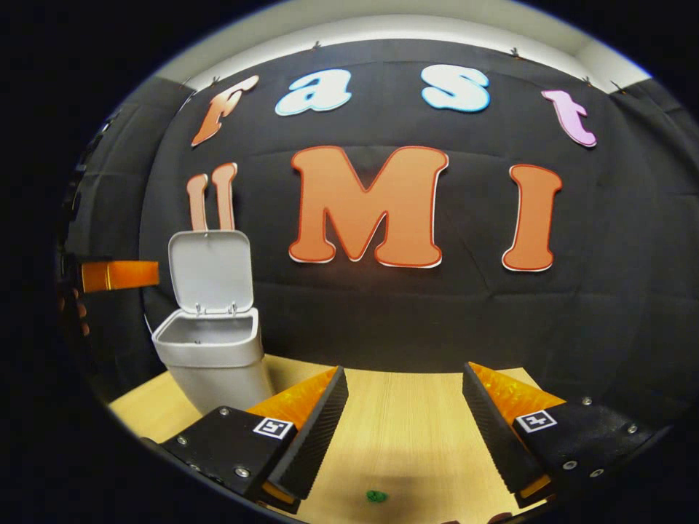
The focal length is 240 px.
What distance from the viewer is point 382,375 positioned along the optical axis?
58.4 cm

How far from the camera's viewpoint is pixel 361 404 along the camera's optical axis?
458 mm

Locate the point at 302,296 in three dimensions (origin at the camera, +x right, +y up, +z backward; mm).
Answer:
(-123, -99, -590)

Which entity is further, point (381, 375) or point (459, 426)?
point (381, 375)

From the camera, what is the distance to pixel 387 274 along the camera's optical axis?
0.525 metres

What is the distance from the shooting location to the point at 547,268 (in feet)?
1.397

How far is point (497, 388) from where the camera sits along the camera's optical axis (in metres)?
0.085

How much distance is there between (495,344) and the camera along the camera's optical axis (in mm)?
496

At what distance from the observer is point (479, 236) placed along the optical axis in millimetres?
460

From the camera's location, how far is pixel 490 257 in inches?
18.19

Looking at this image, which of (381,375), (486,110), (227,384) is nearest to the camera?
(227,384)

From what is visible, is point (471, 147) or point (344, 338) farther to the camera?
point (344, 338)

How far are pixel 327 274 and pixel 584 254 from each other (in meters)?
0.694

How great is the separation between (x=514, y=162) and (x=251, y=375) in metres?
0.737

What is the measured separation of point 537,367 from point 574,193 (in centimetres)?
60.1

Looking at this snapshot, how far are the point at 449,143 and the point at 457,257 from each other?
30.3 cm

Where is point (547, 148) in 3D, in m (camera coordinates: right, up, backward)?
(0.478, 0.344, -0.366)

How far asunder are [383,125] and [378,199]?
0.687ft

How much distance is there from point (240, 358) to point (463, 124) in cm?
70.2

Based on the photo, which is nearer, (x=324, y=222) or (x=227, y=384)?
(x=227, y=384)

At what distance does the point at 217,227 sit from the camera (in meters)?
0.578

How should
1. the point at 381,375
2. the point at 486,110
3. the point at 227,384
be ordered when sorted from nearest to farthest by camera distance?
the point at 227,384 → the point at 486,110 → the point at 381,375

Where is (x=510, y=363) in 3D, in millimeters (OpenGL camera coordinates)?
(445, -337, -494)
